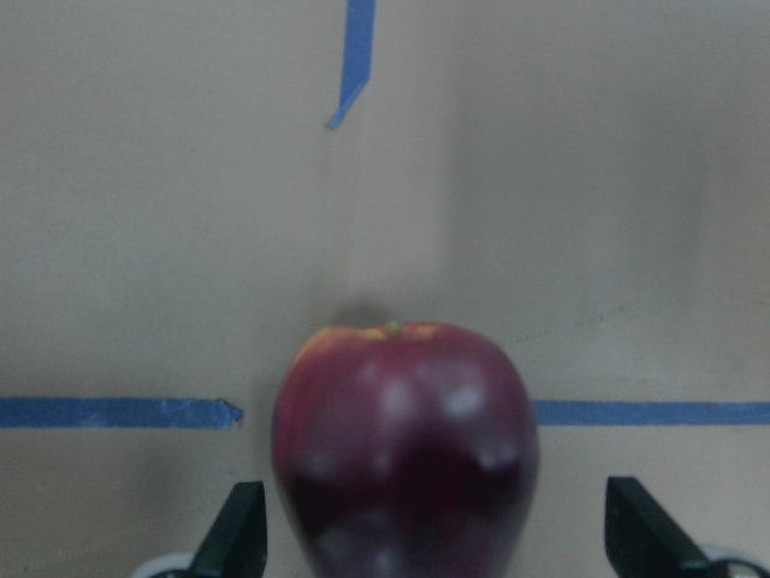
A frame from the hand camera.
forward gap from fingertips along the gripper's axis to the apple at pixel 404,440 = 1.3 cm
